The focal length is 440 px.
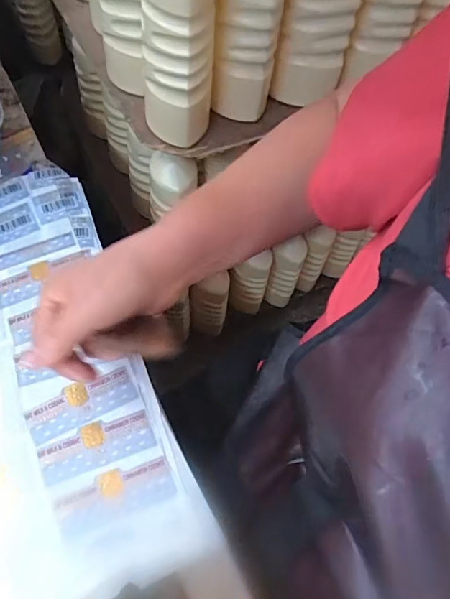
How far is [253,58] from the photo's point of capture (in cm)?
48.9

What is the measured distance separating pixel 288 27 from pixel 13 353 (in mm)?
451

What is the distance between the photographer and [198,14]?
0.406 meters

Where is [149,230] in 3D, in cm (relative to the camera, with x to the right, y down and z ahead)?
(-5.2, -4.5, 29.5)

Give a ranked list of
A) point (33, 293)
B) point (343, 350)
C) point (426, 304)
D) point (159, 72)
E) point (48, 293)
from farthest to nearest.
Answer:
point (159, 72)
point (33, 293)
point (48, 293)
point (343, 350)
point (426, 304)

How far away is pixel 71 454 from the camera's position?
0.340 metres

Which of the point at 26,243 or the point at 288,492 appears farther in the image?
the point at 26,243

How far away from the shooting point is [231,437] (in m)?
0.403

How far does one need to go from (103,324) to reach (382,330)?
0.536ft

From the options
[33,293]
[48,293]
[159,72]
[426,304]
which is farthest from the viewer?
[159,72]

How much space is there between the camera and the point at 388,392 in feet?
0.719

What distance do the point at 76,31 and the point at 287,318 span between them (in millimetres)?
784

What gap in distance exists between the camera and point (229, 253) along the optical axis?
33.9cm

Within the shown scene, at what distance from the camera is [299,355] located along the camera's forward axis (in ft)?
0.884

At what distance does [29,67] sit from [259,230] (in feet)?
3.365

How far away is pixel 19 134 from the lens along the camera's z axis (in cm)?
52.1

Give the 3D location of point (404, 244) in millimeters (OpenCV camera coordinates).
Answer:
(85, -25, 227)

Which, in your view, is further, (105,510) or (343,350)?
(105,510)

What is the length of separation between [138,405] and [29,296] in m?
0.158

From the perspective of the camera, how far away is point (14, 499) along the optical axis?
1.023 feet

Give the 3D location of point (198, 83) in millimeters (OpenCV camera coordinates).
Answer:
(-30, -216, 460)

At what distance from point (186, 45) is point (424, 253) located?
0.320m

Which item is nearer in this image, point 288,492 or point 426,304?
point 426,304
